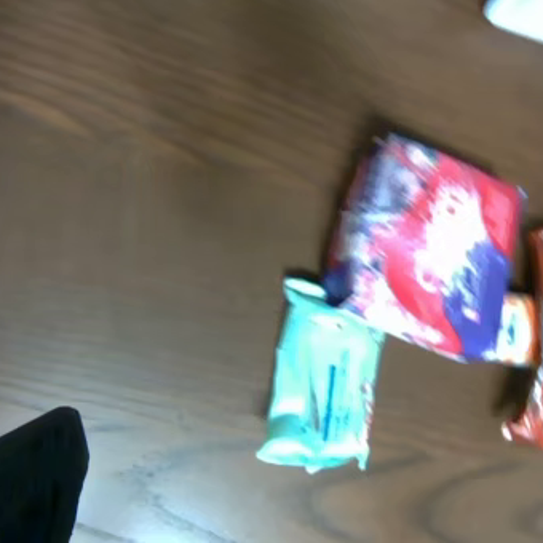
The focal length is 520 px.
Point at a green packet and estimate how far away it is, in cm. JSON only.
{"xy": [329, 345], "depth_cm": 34.8}
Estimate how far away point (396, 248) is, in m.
0.329
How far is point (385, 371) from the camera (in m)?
0.392
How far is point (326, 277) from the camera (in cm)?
35.6
